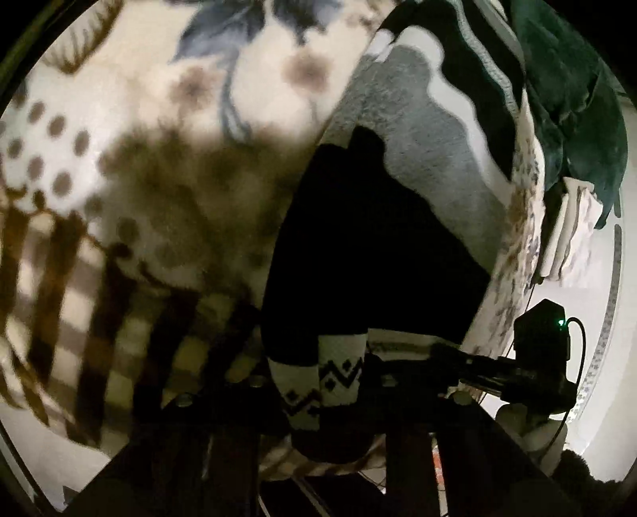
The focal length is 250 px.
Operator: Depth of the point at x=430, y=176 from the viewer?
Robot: 14.1cm
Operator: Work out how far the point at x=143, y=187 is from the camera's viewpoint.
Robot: 6.7cm
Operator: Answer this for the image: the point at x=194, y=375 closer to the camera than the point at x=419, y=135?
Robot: yes
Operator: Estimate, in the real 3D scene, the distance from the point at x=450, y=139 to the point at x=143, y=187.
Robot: 19.2cm
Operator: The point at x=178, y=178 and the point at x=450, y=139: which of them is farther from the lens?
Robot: the point at x=450, y=139
